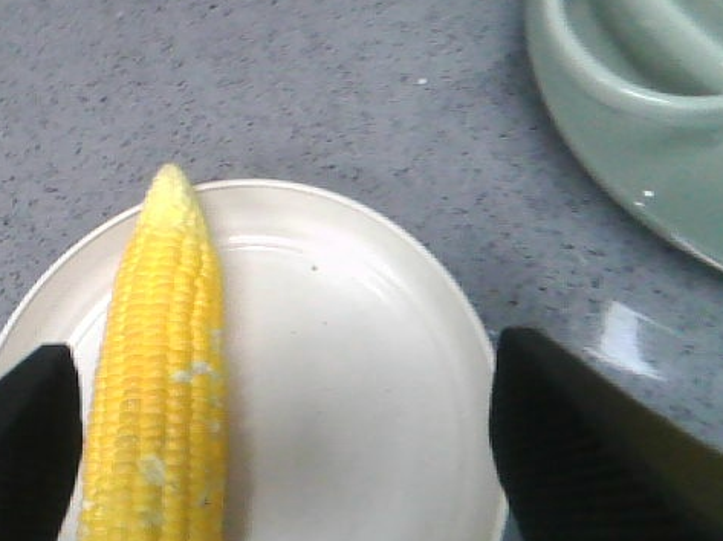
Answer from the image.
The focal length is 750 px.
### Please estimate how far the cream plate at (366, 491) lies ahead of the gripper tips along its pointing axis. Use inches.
about 4.4 in

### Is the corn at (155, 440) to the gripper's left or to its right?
left

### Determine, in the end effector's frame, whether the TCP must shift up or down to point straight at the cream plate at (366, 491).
down

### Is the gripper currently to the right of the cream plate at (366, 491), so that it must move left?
no

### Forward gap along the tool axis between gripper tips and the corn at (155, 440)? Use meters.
about 0.096 m

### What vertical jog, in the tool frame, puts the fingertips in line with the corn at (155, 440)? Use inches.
down: 3.6 in

